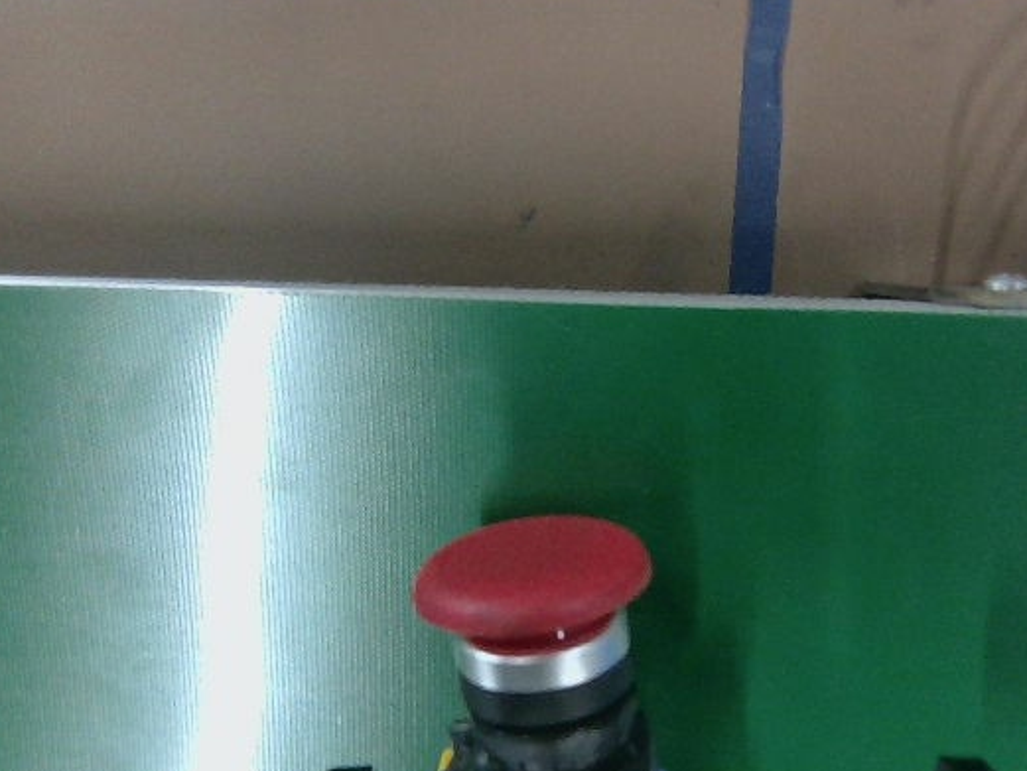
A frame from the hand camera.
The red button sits 6 inches from the camera.
